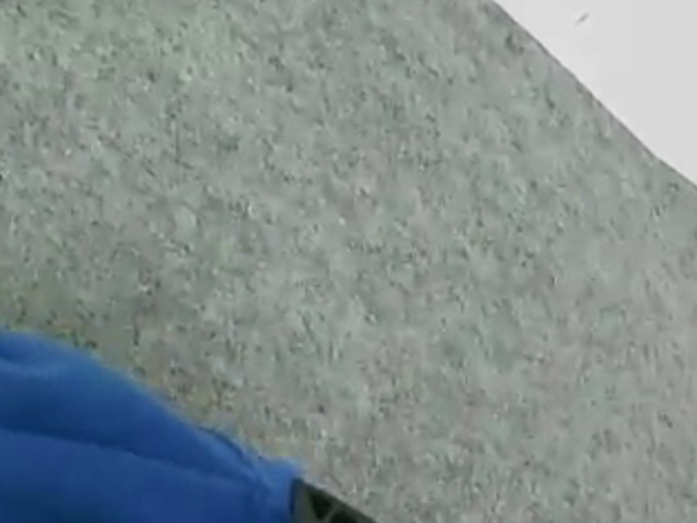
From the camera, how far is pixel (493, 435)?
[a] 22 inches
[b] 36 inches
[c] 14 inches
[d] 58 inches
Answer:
c
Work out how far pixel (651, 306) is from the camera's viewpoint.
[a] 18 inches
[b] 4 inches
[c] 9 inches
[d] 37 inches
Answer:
a
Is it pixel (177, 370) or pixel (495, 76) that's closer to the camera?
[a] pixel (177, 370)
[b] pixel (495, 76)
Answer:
a
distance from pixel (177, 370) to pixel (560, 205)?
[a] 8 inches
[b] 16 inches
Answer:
a
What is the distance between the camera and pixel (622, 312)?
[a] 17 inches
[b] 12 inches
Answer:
a
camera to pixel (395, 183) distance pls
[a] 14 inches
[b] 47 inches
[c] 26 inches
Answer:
a
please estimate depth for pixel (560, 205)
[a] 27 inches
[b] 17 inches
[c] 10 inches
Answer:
b
